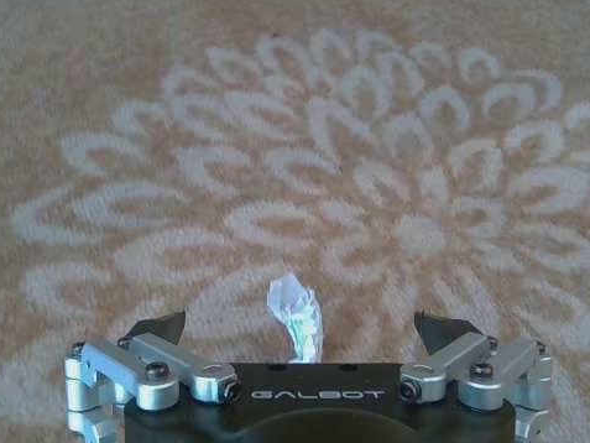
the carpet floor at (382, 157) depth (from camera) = 0.332 metres.
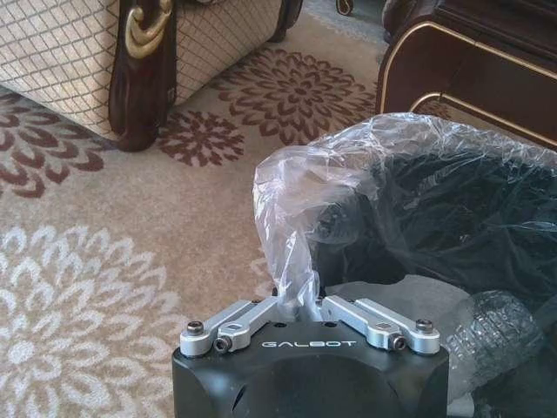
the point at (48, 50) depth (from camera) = 0.599 metres.
